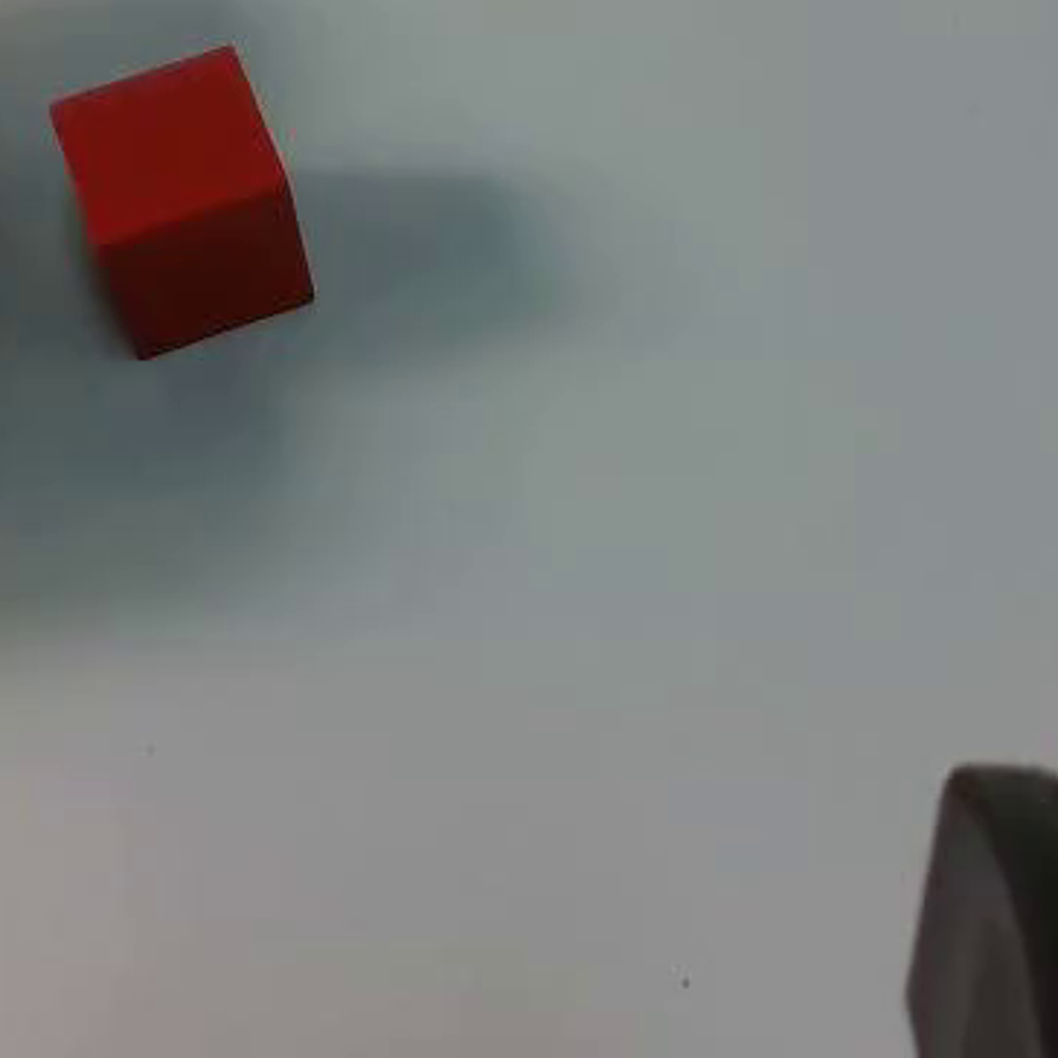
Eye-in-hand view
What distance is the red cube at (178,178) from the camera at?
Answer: 0.421 m
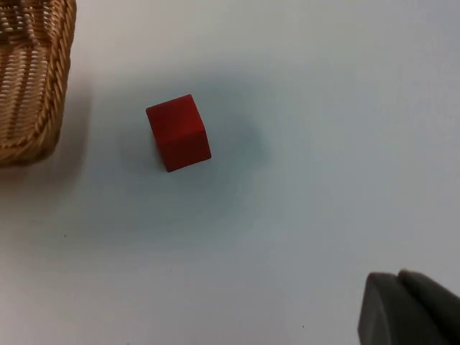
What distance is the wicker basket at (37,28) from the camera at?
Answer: 0.503 m
